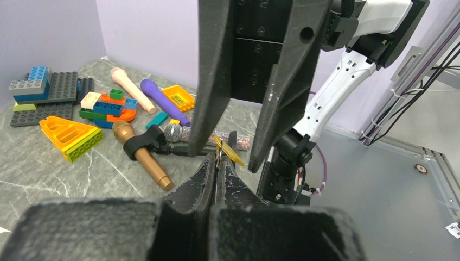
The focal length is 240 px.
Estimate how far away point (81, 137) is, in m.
0.55
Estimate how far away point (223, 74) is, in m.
0.15
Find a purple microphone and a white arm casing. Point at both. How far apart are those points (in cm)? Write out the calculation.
Purple microphone: pixel (149, 87), depth ≈ 73.5 cm
White arm casing: pixel (353, 70), depth ≈ 45.5 cm
Offset in the image plane ≈ 49.6 cm
Depth offset = 73.5 - 45.5 = 28.0 cm
Total distance = √(offset in the image plane² + depth offset²) = √(49.6² + 28.0²) = 57.0 cm
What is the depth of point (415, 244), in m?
0.53
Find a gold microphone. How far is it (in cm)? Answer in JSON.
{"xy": [123, 130], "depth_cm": 58.0}
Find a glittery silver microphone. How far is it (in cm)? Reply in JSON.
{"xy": [176, 132], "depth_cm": 60.6}
